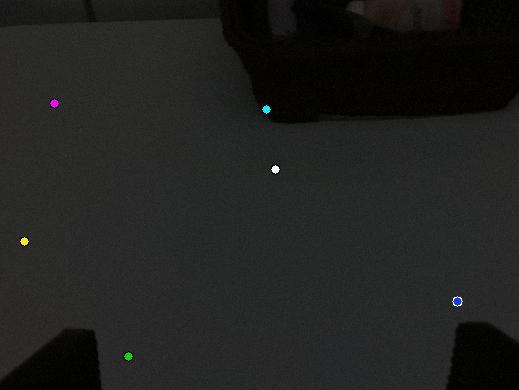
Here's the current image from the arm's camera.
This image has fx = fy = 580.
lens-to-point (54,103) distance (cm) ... 58.3
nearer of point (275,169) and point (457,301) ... point (457,301)
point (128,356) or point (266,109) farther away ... point (266,109)
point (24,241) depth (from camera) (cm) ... 47.1
